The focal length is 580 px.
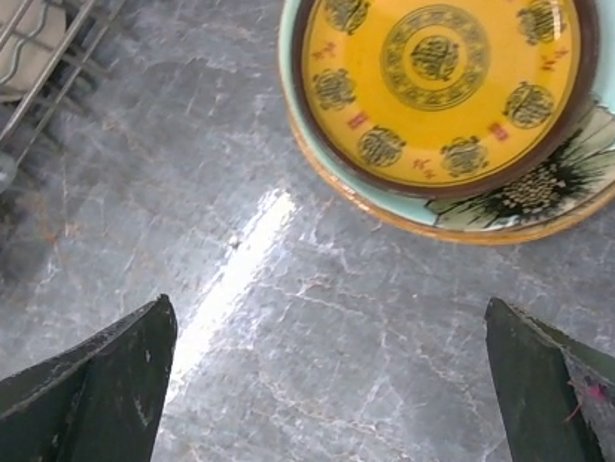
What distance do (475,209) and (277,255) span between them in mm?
119

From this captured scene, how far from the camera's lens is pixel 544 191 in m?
0.278

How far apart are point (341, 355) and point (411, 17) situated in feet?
0.617

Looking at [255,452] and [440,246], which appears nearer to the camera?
[440,246]

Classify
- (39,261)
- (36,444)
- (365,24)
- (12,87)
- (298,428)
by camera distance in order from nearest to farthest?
(36,444) < (365,24) < (298,428) < (12,87) < (39,261)

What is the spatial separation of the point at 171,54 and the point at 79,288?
0.160 m

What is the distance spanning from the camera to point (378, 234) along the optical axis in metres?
0.328

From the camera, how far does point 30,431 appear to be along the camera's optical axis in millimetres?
82

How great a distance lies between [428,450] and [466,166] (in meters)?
0.156

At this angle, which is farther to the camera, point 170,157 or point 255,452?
point 170,157

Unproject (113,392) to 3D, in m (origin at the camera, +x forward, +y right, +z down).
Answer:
(0.111, -0.036, 0.030)

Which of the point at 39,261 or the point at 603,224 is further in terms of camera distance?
the point at 39,261

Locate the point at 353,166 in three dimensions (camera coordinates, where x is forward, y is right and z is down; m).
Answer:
(0.297, 0.024, -0.033)

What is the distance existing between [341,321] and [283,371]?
0.046 meters

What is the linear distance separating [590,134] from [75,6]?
0.322 meters

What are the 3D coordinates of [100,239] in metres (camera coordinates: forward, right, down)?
(0.377, -0.131, 0.005)

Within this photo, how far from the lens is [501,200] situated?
0.935ft

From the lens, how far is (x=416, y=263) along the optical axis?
0.322 meters

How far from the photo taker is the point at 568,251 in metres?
0.300

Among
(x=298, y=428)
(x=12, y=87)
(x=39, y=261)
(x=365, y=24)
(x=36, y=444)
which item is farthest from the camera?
(x=39, y=261)

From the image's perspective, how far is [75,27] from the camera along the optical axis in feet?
1.220

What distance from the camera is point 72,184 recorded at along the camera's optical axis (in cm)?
38.4

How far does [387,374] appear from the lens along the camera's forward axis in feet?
1.061
